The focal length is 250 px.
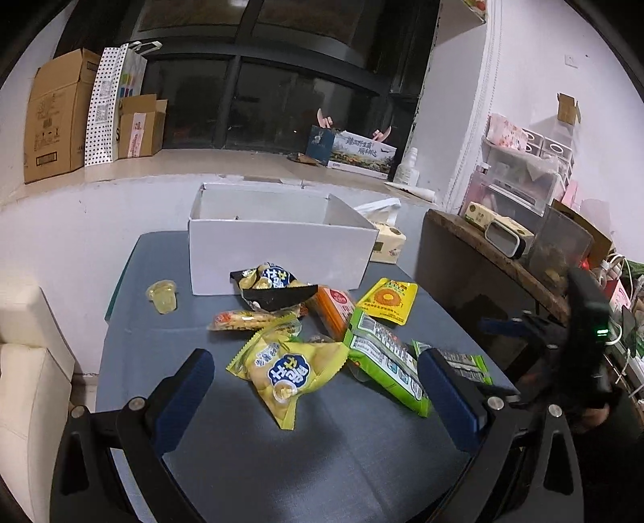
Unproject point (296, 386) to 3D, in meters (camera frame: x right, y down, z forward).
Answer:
(-0.019, 0.097, 0.207)

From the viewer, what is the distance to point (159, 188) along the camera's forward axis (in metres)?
0.42

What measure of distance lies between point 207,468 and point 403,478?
18.9 cm

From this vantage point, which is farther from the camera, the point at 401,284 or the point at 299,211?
the point at 299,211

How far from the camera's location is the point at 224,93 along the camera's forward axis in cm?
74.2

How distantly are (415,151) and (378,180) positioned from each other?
0.21 metres

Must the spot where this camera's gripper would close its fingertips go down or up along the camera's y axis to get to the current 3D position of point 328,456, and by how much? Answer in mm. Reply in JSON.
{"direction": "down", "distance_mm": 137}

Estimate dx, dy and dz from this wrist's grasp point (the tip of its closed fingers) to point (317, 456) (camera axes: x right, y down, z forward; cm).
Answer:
(0.1, 13.6, 6.1)

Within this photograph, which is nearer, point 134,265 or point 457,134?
point 134,265

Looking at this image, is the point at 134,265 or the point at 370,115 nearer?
the point at 134,265

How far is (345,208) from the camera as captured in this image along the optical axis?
19.17 inches

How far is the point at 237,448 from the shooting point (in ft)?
0.59

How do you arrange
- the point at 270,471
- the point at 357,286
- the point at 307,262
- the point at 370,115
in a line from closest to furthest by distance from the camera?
the point at 270,471 → the point at 307,262 → the point at 357,286 → the point at 370,115

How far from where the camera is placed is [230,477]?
15.4 cm

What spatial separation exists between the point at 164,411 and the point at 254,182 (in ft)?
1.71

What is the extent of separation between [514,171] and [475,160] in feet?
0.59

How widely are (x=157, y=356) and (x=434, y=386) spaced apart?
282mm

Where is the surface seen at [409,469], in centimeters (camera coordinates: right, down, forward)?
(9.7, 20.0, 18.8)

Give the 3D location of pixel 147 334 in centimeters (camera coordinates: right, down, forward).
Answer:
(-21.4, 7.1, 25.4)

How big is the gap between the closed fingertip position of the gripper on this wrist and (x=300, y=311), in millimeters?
216

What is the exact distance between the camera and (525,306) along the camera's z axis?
3.078ft

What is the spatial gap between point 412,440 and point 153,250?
1.738ft

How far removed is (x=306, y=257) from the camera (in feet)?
1.21

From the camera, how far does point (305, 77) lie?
82.9 centimetres

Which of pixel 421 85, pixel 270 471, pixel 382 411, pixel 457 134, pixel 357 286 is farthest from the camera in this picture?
pixel 421 85

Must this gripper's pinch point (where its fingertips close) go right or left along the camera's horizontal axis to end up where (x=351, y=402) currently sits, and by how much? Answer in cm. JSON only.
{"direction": "right", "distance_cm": 3.9}

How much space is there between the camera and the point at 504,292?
1057 mm
